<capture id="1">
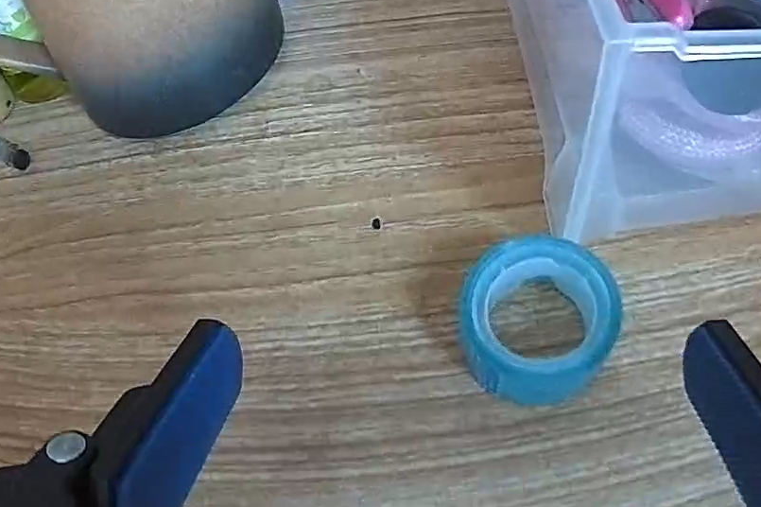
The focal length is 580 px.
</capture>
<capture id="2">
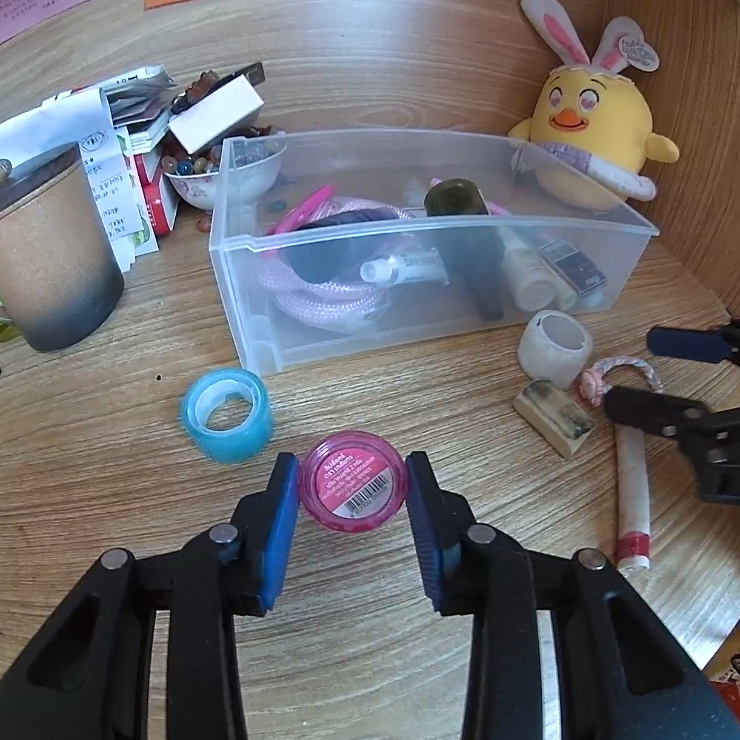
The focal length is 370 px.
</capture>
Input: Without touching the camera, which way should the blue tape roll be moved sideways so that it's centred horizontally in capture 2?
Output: right
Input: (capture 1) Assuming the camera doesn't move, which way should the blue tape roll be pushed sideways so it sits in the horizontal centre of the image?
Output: left
